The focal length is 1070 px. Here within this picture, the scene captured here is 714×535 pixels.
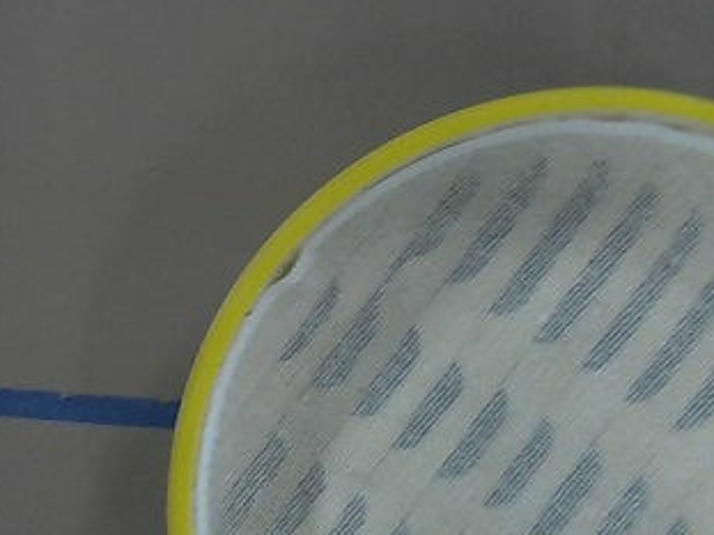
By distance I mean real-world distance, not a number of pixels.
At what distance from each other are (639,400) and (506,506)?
0.050 m

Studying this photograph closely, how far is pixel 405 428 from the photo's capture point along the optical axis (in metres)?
0.325

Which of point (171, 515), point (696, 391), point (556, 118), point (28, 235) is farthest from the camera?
point (28, 235)

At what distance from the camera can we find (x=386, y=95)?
36.2 cm

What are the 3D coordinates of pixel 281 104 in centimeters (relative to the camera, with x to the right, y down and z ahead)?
(-2.6, -5.4, 36.1)

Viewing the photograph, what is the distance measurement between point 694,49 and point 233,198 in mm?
155

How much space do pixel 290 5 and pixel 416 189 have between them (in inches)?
3.42

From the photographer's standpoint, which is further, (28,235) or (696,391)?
(28,235)

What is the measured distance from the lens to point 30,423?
34.9 cm

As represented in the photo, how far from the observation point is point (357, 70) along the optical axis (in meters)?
0.362

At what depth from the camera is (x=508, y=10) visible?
0.365m

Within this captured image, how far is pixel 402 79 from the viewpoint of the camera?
0.362 meters

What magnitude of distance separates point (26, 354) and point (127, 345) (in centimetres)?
3.5

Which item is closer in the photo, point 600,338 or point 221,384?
point 221,384

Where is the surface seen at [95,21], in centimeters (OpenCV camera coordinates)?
(-9.0, -8.4, 36.4)

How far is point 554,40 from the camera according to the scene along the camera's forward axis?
364 millimetres

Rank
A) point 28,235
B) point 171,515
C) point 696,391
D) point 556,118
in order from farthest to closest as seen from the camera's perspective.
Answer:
point 28,235, point 696,391, point 556,118, point 171,515

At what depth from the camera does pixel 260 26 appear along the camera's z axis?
0.364 metres

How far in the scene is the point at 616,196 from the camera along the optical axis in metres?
0.329

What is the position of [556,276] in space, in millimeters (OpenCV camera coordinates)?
(59, 3, 330)

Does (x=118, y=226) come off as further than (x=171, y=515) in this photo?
Yes

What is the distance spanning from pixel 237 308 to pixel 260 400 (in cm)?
4.3

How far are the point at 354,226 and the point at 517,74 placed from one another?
8.3 centimetres
